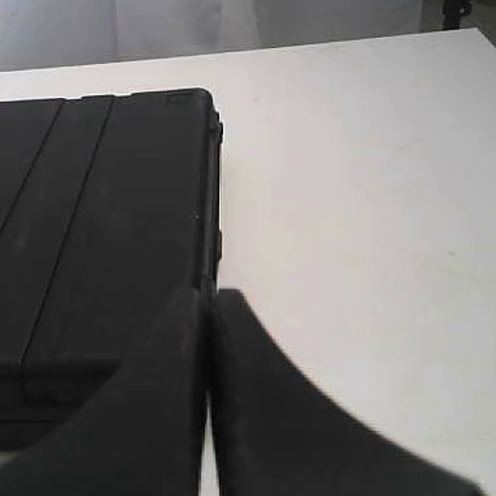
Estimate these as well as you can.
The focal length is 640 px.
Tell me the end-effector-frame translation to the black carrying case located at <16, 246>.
left: 96mm; down: 73mm; forward: 216mm
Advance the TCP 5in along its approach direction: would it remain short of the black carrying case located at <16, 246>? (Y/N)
Y
